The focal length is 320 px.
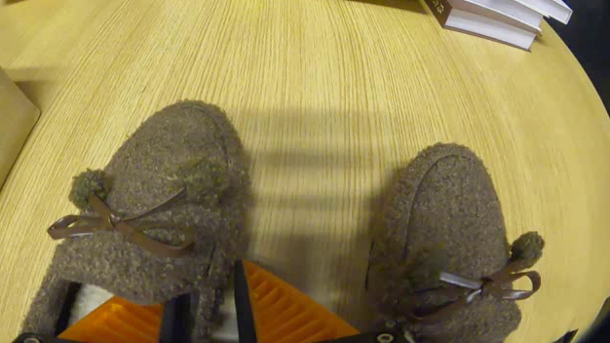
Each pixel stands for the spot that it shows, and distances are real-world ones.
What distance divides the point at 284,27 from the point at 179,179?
232 millimetres

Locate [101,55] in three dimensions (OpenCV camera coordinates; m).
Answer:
(-0.203, -0.138, 0.259)

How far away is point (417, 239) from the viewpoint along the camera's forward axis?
0.13m

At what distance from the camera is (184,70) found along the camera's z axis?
254mm

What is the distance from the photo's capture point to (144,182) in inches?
5.23

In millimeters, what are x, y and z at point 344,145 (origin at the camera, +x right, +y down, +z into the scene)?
(29, -21, 231)

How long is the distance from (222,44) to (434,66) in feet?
0.69

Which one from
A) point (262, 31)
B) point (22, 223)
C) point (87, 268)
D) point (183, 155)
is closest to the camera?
point (87, 268)

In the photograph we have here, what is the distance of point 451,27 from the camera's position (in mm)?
321

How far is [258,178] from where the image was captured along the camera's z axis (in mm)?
213

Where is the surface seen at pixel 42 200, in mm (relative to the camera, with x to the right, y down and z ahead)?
(-192, 32, 181)

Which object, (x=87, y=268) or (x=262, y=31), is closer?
(x=87, y=268)

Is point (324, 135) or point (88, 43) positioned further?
point (88, 43)

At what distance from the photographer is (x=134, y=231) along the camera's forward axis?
0.361ft

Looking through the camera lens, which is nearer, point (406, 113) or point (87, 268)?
point (87, 268)

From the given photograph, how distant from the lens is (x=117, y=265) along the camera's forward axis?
0.328ft

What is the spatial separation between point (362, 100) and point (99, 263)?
0.22 metres

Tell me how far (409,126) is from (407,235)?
13.4cm

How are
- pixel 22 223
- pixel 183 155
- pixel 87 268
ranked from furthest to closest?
pixel 22 223, pixel 183 155, pixel 87 268

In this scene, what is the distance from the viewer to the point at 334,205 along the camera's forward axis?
0.688 ft

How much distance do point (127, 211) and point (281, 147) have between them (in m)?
0.13

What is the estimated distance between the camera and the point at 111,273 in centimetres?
9.7

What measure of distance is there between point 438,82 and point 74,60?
14.61 inches
